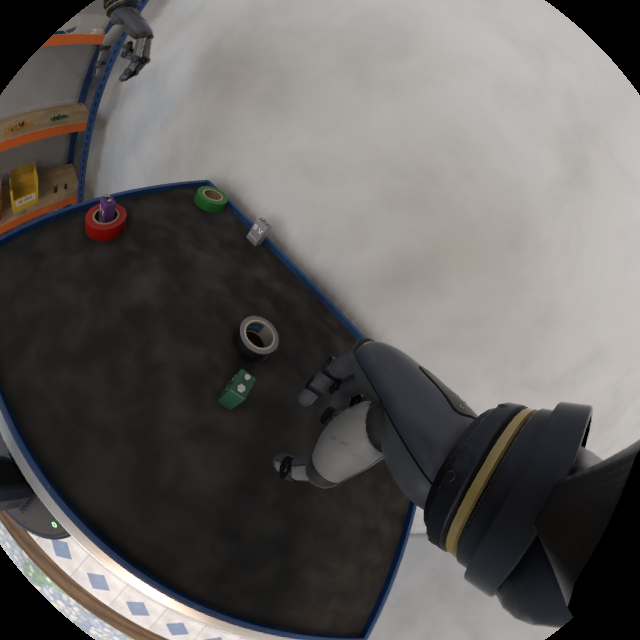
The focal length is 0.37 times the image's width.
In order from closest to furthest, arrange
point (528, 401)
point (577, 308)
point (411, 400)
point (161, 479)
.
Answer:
point (411, 400)
point (161, 479)
point (577, 308)
point (528, 401)

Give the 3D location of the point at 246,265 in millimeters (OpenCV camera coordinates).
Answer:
(-114, -84, 347)

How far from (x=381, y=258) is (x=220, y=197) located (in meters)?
0.314

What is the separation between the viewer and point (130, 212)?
24.5cm

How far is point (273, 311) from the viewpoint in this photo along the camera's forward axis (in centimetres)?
33.1

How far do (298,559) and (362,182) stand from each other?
496 mm

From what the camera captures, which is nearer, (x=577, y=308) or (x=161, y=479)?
(x=161, y=479)

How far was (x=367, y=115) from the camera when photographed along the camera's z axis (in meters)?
0.257

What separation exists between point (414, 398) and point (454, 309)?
333mm

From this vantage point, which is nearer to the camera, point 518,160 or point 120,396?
point 120,396

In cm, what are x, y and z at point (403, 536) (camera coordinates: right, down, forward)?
(12.3, 31.8, 22.6)

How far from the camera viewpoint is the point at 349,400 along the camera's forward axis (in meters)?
0.172

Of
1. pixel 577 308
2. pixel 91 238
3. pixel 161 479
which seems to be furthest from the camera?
pixel 577 308

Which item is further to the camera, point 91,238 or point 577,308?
point 577,308

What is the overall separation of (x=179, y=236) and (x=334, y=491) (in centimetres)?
39.9

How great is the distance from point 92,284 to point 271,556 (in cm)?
33.9

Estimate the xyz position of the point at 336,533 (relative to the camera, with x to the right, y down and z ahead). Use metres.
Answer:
(0.019, 0.247, 0.193)

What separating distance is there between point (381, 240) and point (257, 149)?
0.286 metres

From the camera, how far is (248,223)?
1.314 ft

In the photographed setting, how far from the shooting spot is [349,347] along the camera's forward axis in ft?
1.299

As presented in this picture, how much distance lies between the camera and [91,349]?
148 millimetres

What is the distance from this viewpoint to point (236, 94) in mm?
294

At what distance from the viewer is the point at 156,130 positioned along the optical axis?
39.2 centimetres
